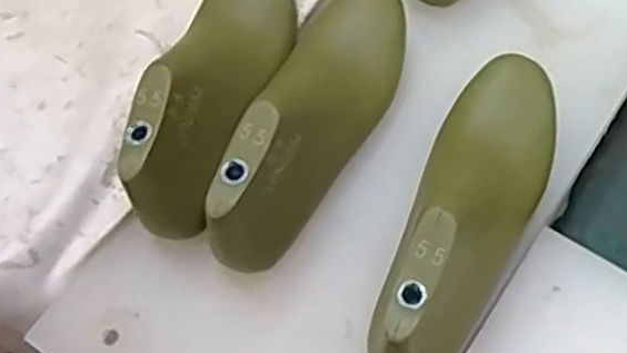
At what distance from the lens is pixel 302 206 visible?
532 millimetres

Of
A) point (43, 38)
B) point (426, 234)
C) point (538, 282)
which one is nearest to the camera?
point (426, 234)

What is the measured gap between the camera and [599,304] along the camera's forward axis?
0.50 m

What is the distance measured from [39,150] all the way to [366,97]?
23.9 centimetres

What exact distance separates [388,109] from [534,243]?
137 millimetres

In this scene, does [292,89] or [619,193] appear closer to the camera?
[292,89]

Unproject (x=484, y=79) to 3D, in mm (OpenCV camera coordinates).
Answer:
(116, -66, 535)

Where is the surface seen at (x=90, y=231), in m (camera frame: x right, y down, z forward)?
(-0.149, 0.036, 0.557)

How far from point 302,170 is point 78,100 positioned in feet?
0.67

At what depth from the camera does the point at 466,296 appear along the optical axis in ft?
1.53

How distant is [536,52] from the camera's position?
23.21 inches

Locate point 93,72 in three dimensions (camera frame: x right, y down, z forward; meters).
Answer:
(-0.165, -0.078, 0.618)

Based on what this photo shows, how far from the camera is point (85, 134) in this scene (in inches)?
22.98

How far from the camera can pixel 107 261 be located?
1.788ft

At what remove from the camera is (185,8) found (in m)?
0.64

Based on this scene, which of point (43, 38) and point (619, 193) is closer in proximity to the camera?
point (619, 193)

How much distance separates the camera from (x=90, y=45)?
24.94 inches

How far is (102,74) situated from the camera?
61.6 cm

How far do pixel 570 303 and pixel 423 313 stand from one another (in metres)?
0.12

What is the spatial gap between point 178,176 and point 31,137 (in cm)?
14.8

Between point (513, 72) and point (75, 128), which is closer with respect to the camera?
point (513, 72)

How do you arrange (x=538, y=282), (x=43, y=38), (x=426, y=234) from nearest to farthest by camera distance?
(x=426, y=234) → (x=538, y=282) → (x=43, y=38)

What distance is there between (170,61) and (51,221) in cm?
13.3
